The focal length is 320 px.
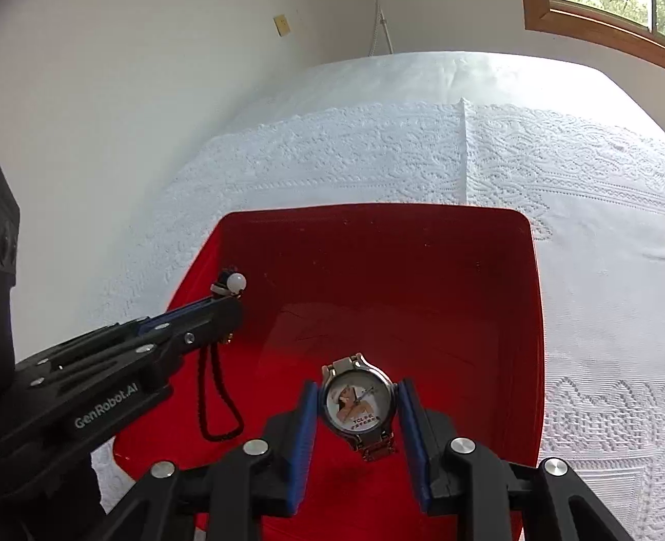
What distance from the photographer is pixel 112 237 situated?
50.8 centimetres

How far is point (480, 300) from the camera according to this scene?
8.48 inches

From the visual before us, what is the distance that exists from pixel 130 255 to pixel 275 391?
39.1 cm

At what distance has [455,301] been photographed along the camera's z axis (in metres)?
0.22

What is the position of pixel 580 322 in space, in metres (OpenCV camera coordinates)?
(0.181, 0.033, 0.176)

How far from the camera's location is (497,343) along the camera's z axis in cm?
19.1

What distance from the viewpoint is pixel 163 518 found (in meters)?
0.04

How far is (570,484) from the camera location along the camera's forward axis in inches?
1.72

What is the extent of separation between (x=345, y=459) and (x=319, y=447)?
0.065 feet

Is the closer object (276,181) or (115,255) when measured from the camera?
(276,181)

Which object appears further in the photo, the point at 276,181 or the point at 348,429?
the point at 276,181

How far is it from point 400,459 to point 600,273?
0.717 feet

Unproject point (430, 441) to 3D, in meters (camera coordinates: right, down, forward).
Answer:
(0.026, 0.045, 0.072)

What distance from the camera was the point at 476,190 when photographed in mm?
290

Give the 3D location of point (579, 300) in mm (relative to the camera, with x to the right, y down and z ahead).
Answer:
(188, 17, 187)

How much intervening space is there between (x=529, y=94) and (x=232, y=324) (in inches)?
23.33

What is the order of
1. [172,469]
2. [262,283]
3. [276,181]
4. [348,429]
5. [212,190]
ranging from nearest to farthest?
[172,469], [348,429], [262,283], [276,181], [212,190]

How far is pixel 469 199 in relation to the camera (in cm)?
28.5

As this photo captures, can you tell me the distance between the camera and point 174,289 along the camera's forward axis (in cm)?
34.1

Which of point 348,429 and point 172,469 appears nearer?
point 172,469

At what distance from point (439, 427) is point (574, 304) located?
18.9 cm

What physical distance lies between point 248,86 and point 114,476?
3.213 ft

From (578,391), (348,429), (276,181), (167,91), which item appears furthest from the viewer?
(167,91)
